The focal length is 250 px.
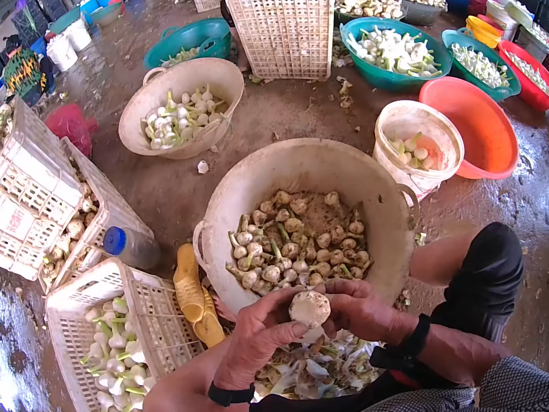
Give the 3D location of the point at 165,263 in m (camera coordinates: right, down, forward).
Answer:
(-0.344, 0.182, 0.724)

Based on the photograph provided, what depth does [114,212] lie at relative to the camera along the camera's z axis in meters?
0.607

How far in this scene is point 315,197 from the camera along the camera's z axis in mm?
805

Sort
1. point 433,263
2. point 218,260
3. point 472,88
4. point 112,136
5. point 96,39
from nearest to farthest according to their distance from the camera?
point 433,263 < point 218,260 < point 472,88 < point 112,136 < point 96,39

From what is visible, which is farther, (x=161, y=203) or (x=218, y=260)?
(x=161, y=203)

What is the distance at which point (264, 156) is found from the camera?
0.705m

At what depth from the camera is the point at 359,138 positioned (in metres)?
0.898

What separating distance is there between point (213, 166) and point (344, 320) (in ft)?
2.383

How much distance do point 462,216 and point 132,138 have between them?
1.294m

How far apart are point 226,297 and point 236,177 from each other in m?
0.326

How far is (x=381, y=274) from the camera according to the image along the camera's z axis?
60.5 centimetres

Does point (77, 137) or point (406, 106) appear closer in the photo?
point (406, 106)

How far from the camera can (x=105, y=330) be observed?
0.574 meters

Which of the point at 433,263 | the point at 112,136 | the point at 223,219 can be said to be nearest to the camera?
the point at 433,263

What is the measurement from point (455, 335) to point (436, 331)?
0.114ft

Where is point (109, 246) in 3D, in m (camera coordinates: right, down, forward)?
(-0.430, 0.109, 0.546)

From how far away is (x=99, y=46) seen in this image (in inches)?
79.23

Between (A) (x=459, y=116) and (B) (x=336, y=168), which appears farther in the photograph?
(A) (x=459, y=116)

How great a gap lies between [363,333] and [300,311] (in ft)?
0.378

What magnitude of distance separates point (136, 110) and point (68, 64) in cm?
241.7

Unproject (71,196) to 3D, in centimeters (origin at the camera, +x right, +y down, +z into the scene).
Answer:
(-53.0, -2.1, 49.4)

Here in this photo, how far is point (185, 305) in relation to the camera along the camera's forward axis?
645 mm

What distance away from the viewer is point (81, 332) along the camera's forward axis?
1.758ft
